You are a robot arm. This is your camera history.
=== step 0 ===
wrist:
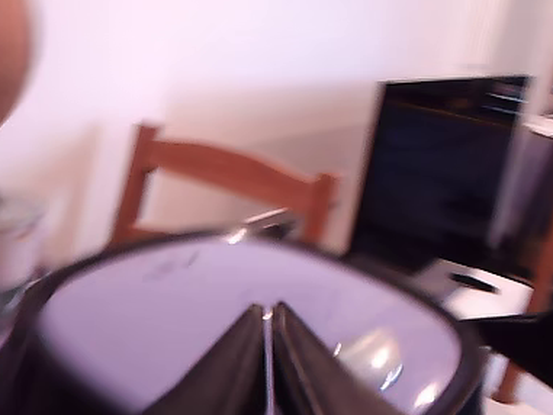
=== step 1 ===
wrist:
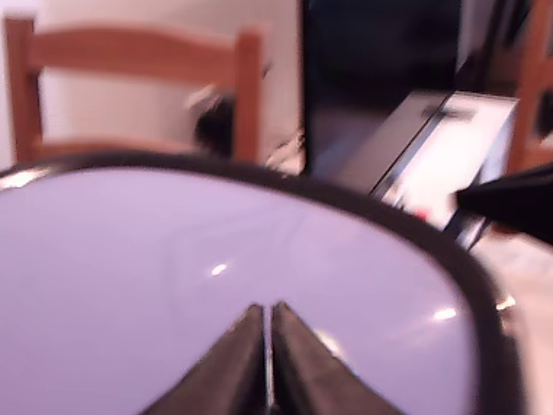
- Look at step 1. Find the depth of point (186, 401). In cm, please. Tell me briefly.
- 9.3 cm or so.
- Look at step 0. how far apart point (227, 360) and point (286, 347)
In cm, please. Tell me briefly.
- Estimated: 1.1 cm.
